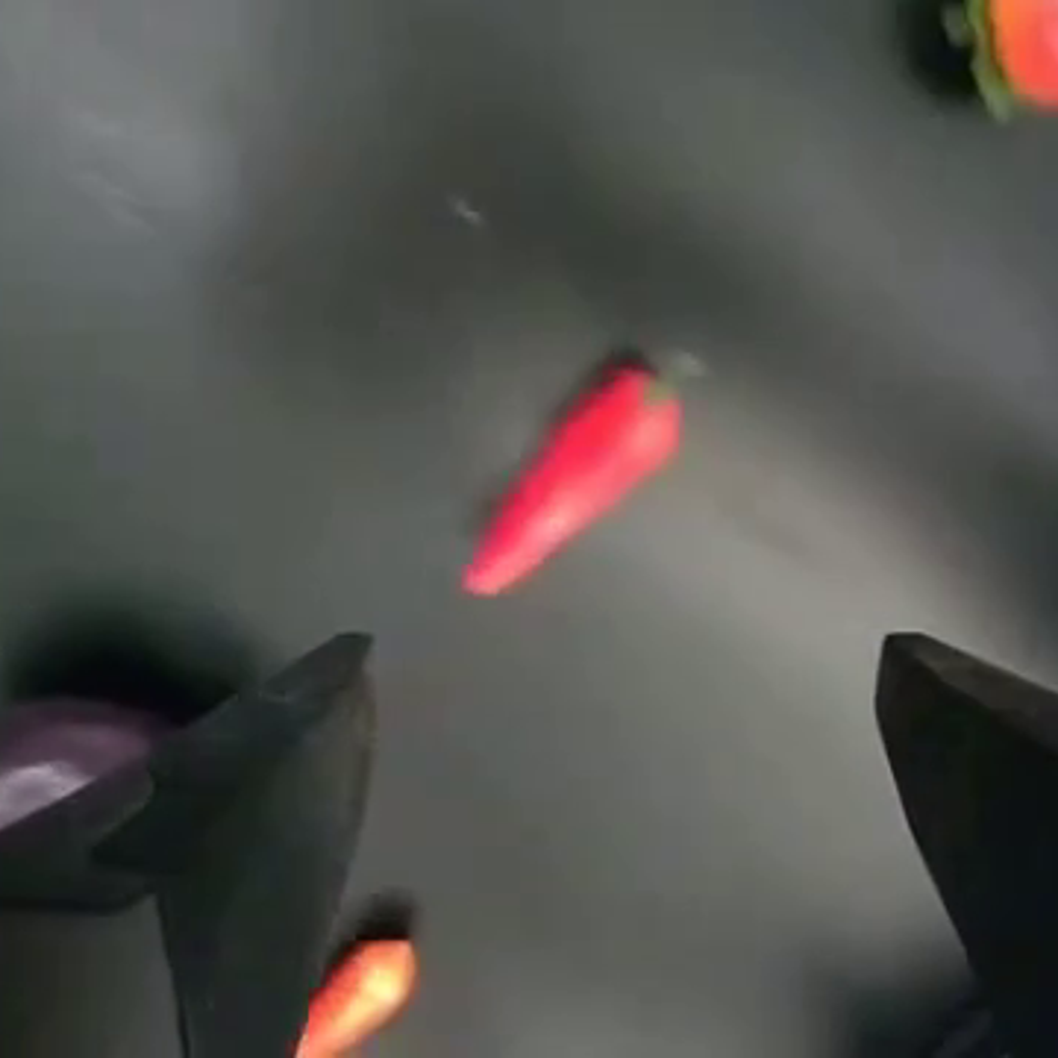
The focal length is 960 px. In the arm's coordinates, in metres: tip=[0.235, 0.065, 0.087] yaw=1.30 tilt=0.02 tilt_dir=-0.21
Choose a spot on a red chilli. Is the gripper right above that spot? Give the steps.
Red chilli: pixel (609, 445)
Going straight down, the gripper lands at: (616, 466)
Error right in the image ~ -0.001 m
Error up in the image ~ 0.004 m
Image right, in the arm's axes = (cos(yaw), sin(yaw)) = (cos(1.30), sin(1.30)) = (0.267, 0.964)
Image up, in the arm's axes = (-sin(yaw), cos(yaw)) = (-0.964, 0.267)
Move = error right * image right + error up * image up = -0.001 * (0.267, 0.964) + 0.004 * (-0.964, 0.267) = (-0.004, 0.000) m
Goal = tip + move = (0.235, 0.065) + (-0.004, 0.000) = (0.231, 0.065) m
Distance to move = sqrt((-0.004)**2 + 0.000**2) = 0.004 m
Lined up (within 0.02 m)? 0.004 < 0.02, so yes
